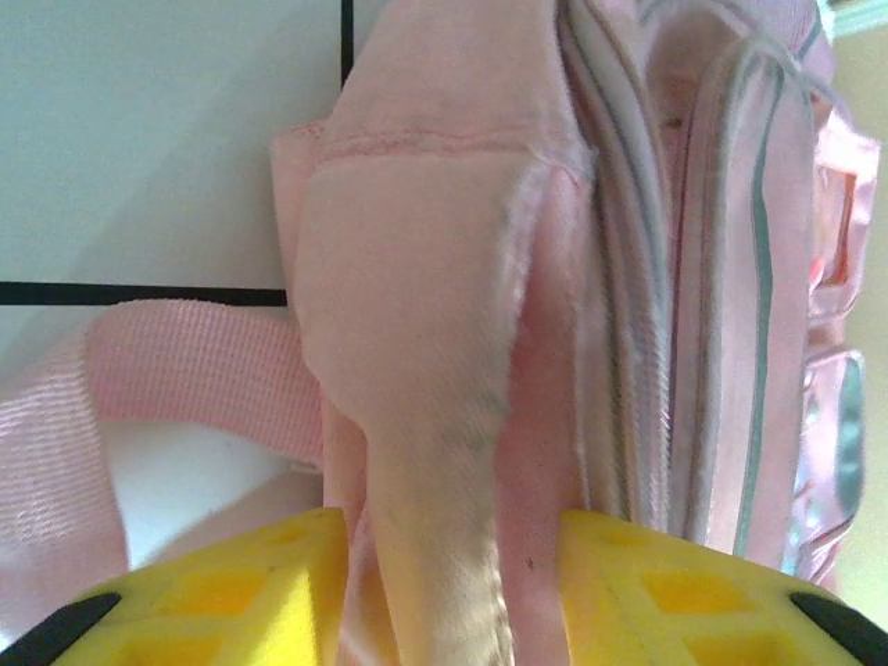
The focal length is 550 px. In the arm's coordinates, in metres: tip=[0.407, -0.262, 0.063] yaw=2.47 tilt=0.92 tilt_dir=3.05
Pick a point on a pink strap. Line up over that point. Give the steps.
Pink strap: at (161, 360)
Spot straight below the gripper: (288, 480)
Error right in the image: about -0.028 m
Error up in the image: about 0.029 m
Image right, in the arm's axes = (cos(yaw), sin(yaw)) = (cos(2.47), sin(2.47)) = (-0.783, 0.622)
Image up, in the arm's axes = (-sin(yaw), cos(yaw)) = (-0.622, -0.783)
Move = error right * image right + error up * image up = -0.028 * (-0.783, 0.622) + 0.029 * (-0.622, -0.783) = (0.004, -0.040) m
Target = tip + move = (0.407, -0.262) + (0.004, -0.040) = (0.411, -0.302) m
Length of the move = sqrt(0.004^2 + (-0.040)^2) = 0.040 m
Lined up already (within 0.02 m)? 0.040 >= 0.02, so no
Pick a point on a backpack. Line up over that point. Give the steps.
Backpack: at (572, 229)
Spot straight below the gripper: (288, 480)
Error right in the image: about 0.005 m
Error up in the image: about 0.050 m
Image right, in the arm's axes = (cos(yaw), sin(yaw)) = (cos(2.47), sin(2.47)) = (-0.783, 0.622)
Image up, in the arm's axes = (-sin(yaw), cos(yaw)) = (-0.622, -0.783)
Move = error right * image right + error up * image up = 0.005 * (-0.783, 0.622) + 0.050 * (-0.622, -0.783) = (-0.035, -0.036) m
Target = tip + move = (0.407, -0.262) + (-0.035, -0.036) = (0.372, -0.298) m
Length of the move = sqrt((-0.035)^2 + (-0.036)^2) = 0.050 m
Lined up already (within 0.02 m)? 0.050 >= 0.02, so no
